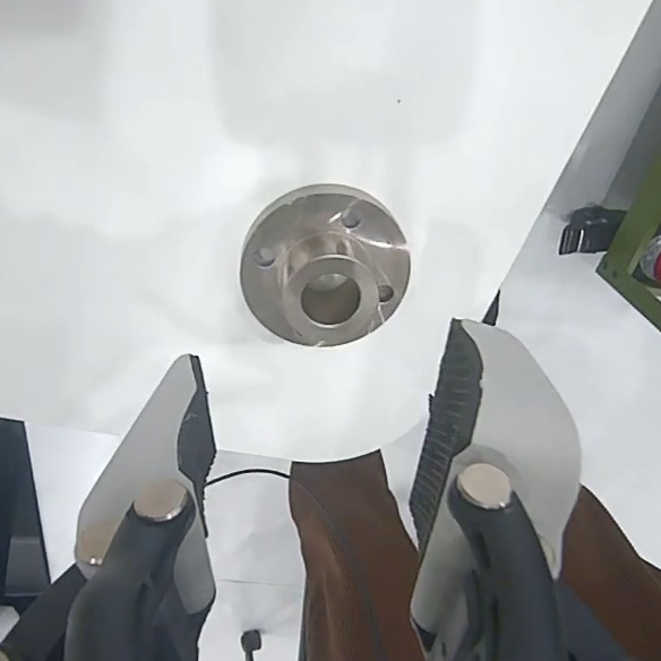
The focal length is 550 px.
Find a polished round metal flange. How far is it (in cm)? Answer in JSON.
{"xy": [325, 258], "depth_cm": 16.4}
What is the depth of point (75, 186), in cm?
15.9
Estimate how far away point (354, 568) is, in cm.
56.4
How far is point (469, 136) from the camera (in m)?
0.162
